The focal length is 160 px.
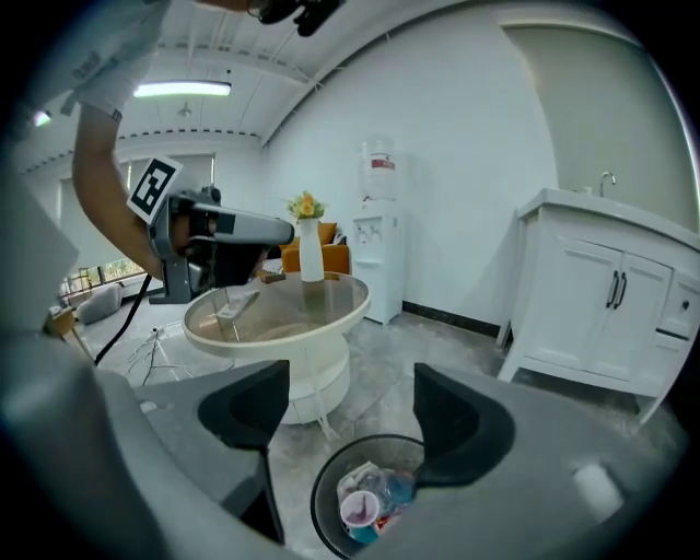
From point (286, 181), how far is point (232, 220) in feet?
9.972

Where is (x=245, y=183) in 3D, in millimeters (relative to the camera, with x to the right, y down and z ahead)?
(-2217, -2014, 2811)

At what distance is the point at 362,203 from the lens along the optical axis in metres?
1.080

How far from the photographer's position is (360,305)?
415 millimetres

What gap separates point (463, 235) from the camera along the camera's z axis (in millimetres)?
936

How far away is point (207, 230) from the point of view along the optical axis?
0.394ft

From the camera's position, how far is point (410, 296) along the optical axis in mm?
1313

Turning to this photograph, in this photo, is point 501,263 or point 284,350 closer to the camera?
point 284,350

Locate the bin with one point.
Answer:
(328,481)

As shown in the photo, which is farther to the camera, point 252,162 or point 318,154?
point 252,162

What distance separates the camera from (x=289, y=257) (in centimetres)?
128.7

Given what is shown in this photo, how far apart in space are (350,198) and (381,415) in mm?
1692

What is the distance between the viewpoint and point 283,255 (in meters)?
1.265

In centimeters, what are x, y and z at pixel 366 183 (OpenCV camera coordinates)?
(10.6, -68.5, 107.4)

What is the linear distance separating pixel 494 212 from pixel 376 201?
0.739 meters

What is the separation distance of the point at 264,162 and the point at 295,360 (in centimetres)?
413.6

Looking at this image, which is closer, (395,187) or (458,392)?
(458,392)

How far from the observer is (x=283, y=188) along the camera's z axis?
2572 mm
